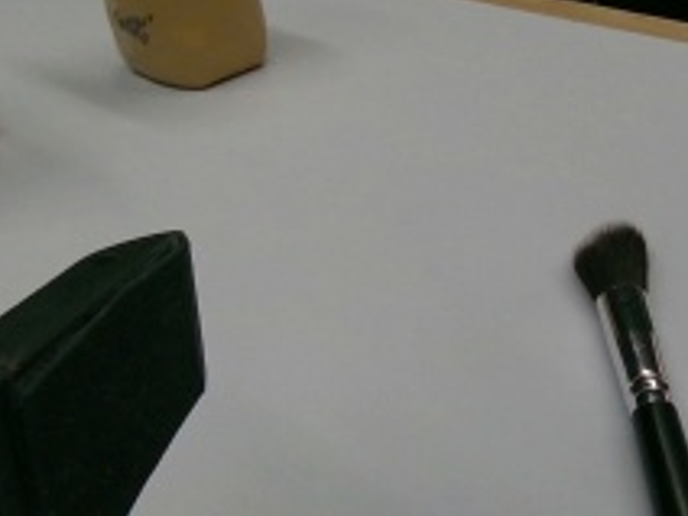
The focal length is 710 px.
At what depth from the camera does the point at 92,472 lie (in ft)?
0.235

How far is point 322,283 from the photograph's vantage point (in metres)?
0.240

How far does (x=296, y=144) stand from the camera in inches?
12.83

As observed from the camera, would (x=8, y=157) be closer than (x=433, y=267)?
No

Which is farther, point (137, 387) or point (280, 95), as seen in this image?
point (280, 95)

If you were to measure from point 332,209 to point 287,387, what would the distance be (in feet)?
0.305

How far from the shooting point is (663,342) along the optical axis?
0.198 m

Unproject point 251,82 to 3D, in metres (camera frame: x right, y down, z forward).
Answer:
(-0.048, -0.094, 0.390)

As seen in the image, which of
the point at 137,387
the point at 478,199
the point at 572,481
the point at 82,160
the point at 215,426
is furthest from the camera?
the point at 82,160

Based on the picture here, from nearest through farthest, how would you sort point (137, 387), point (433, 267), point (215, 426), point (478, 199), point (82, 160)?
point (137, 387)
point (215, 426)
point (433, 267)
point (478, 199)
point (82, 160)

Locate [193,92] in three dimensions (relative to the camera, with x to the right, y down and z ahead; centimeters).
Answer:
(-7.7, -8.7, 38.5)

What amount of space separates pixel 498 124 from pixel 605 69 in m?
0.091

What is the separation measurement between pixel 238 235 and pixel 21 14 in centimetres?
34.7

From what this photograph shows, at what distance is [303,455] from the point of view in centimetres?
18.4

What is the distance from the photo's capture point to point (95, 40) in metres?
0.469

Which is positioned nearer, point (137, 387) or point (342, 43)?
point (137, 387)

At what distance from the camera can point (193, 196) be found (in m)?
0.297

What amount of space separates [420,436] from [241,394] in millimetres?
52

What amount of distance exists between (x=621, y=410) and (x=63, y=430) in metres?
0.151

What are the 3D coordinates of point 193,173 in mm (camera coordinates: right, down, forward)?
(-62, -36, 312)

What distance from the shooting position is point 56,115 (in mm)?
376

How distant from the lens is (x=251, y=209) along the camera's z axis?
28.4cm

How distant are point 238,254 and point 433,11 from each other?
28.5 centimetres
